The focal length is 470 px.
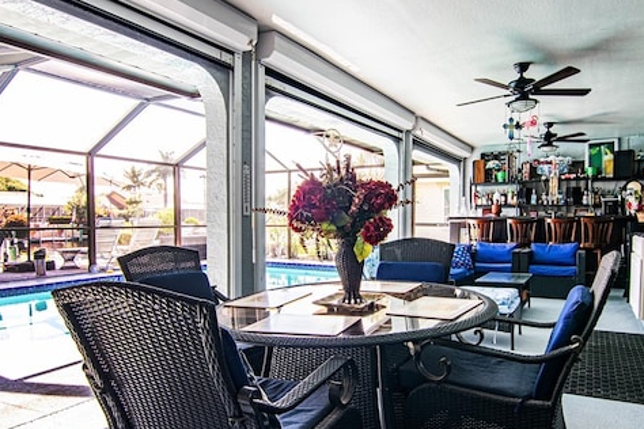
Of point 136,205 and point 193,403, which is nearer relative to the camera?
point 193,403

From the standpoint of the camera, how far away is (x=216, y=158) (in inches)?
156

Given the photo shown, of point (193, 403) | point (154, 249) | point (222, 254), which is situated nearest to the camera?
point (193, 403)

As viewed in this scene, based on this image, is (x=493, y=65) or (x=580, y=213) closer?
(x=493, y=65)

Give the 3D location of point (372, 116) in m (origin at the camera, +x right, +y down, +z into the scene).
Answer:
(0.69, -1.32, 6.36)

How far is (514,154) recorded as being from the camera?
9.63m

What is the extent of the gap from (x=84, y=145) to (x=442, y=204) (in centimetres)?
836

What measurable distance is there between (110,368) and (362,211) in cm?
118

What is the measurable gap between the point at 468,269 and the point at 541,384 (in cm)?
473

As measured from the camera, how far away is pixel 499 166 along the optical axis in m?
10.1

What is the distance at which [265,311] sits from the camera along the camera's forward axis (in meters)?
2.11

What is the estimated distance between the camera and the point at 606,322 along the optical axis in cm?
503

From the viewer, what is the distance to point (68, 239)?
8.99 m

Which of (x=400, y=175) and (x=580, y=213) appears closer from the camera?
(x=400, y=175)

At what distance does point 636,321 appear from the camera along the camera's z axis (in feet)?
16.5

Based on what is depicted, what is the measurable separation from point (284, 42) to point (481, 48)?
6.12ft

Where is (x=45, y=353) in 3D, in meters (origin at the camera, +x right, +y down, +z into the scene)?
(-2.45, 1.24, 4.33)

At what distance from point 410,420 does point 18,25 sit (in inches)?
145

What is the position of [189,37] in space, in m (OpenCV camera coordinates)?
(-0.96, -1.29, 3.58)

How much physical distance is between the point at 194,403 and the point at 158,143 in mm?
9297

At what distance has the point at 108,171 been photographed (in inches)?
377

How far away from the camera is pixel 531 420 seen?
173 cm

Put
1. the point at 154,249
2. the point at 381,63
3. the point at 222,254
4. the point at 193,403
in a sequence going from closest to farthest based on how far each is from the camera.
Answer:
1. the point at 193,403
2. the point at 154,249
3. the point at 222,254
4. the point at 381,63
